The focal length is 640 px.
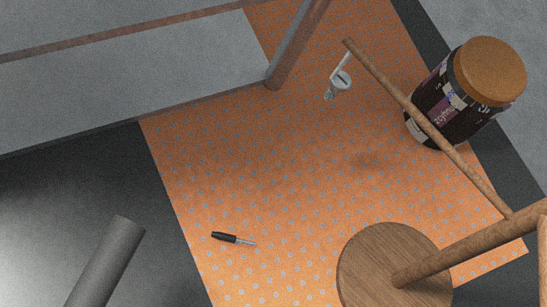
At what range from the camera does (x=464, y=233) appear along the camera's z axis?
61.3 centimetres

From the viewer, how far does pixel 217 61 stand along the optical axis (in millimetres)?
600

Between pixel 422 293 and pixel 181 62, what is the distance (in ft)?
0.99

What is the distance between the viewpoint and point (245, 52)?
613 millimetres

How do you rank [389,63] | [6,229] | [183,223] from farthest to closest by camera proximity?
[389,63]
[183,223]
[6,229]

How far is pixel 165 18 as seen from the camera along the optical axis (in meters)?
0.43

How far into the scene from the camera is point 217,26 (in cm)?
61.6

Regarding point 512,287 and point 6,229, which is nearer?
point 6,229

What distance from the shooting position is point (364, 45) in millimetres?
669

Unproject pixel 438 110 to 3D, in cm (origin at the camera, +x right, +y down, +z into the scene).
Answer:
(15.2, -4.0, 58.7)

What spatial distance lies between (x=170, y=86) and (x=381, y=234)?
9.17 inches

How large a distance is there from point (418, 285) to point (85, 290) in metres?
0.31

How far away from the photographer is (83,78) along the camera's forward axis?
0.56m

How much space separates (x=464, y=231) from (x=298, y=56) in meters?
0.23

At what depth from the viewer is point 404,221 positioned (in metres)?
0.60

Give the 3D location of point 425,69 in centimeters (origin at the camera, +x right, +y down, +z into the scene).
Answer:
(16.1, -8.9, 67.8)

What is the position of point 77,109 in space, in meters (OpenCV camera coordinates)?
(-0.168, -0.038, 0.544)

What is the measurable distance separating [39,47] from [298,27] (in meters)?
0.21

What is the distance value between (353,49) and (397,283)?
0.24 metres

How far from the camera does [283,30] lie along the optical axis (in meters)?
0.65

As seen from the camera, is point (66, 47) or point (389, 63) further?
point (389, 63)

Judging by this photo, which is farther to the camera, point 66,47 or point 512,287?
point 512,287

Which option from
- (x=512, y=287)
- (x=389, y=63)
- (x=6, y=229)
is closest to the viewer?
(x=6, y=229)
